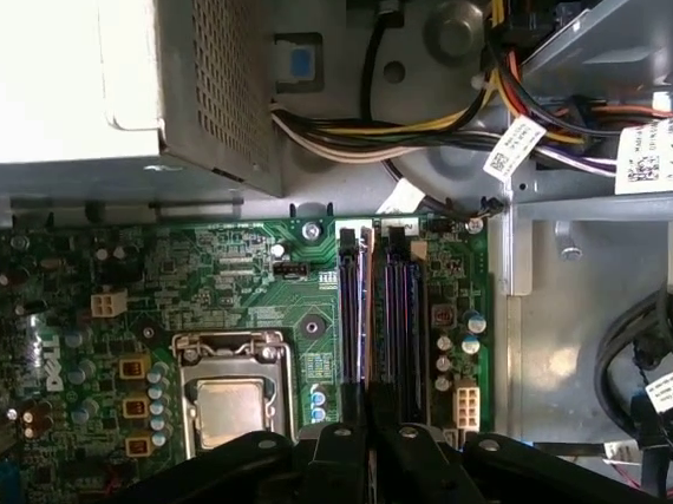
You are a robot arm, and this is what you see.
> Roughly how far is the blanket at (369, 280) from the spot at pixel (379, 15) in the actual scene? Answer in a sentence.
I can't spot any blanket.
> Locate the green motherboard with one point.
(187, 276)
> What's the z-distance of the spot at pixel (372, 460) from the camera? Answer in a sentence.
The distance from the camera to the spot at pixel (372, 460) is 126mm.
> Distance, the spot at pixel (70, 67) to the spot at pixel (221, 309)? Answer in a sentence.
The real-world distance between the spot at pixel (70, 67) and the spot at pixel (221, 309) is approximately 157mm.
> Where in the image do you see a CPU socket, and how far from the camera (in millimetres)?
(230, 410), 209mm
